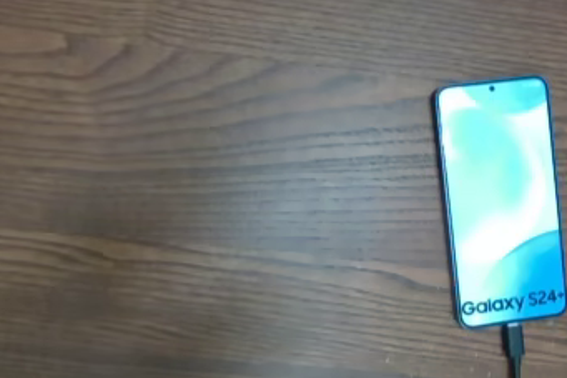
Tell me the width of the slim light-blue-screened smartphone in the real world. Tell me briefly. Around 73 mm, I'd say.
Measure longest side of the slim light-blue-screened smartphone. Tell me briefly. Estimated 155 mm.
